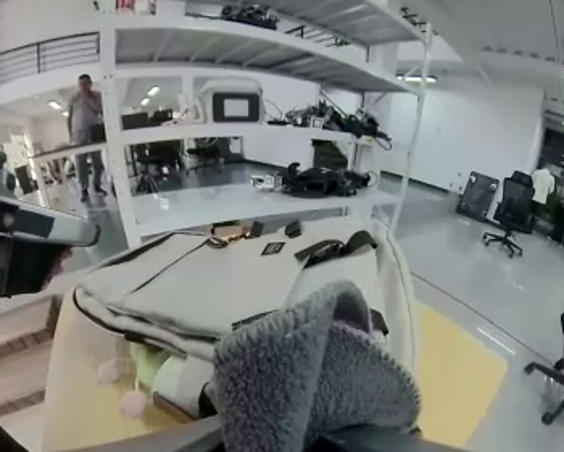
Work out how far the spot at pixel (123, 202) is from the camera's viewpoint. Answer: 34.3 inches.
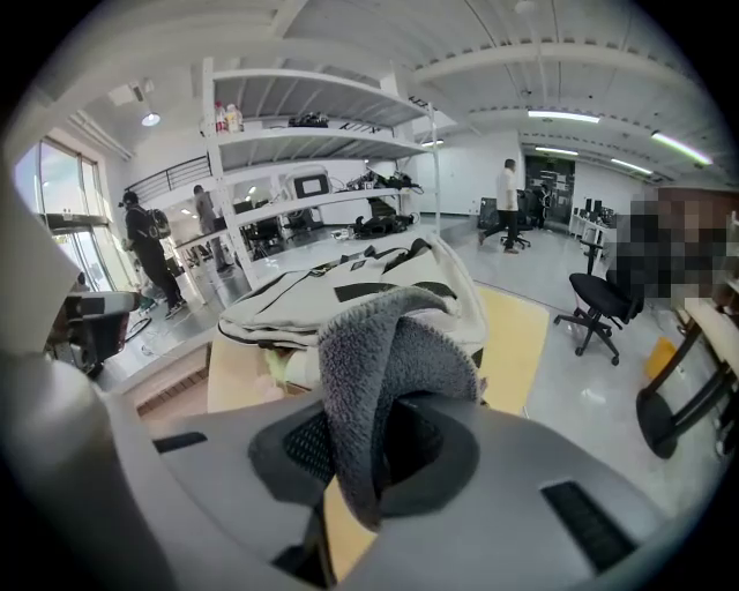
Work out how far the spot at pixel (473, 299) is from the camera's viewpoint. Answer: 8.1 inches.
